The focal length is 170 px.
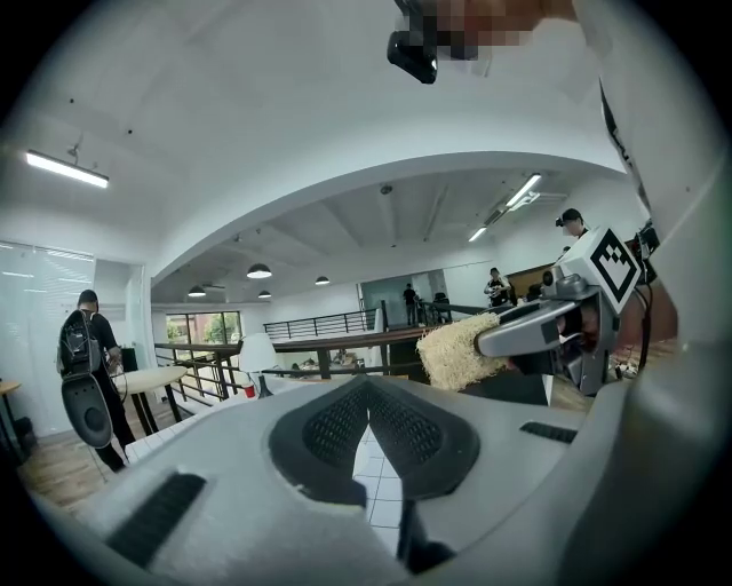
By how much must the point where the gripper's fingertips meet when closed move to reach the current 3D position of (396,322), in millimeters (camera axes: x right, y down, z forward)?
(1167, 1129, 6349)

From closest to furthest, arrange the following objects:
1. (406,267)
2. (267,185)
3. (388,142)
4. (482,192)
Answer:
(388,142) < (267,185) < (482,192) < (406,267)

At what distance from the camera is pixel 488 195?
3563mm

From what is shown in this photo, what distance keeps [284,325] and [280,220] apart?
4.884m

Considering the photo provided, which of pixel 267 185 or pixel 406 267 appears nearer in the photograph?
pixel 267 185

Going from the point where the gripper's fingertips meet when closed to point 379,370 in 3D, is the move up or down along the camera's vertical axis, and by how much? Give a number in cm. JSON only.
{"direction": "down", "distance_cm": 47.6}

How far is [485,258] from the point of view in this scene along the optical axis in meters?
5.864

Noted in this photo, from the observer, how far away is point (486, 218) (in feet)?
15.069

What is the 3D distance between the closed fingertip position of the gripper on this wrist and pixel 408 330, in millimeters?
1009

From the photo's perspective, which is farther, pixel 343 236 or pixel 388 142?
pixel 343 236

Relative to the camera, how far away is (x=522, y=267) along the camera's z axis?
4644mm

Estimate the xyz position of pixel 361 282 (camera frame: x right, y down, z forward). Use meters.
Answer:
(-0.134, -0.352, 6.637)

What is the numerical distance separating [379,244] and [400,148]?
16.911 feet

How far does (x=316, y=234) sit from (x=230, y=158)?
11.007 feet

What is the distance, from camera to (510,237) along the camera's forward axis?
16.339 feet

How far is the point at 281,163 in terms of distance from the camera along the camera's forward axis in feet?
4.172

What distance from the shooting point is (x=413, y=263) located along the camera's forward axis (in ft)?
20.743

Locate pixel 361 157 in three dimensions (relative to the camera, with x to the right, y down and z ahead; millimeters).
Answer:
(-26, -1012, 1113)

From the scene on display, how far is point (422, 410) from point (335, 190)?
1.530 metres

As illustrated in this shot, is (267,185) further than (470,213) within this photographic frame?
No

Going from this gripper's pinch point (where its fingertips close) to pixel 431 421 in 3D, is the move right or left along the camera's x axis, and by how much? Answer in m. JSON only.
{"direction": "right", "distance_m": 0.018}

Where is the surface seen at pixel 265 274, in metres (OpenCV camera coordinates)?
(-2.093, -0.360, 3.336)

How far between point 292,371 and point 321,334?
591.0cm

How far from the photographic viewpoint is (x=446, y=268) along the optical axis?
20.107 ft

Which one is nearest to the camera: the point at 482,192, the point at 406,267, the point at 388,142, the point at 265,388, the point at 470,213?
the point at 265,388

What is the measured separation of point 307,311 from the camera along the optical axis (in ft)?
22.898

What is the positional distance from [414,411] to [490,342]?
117 millimetres
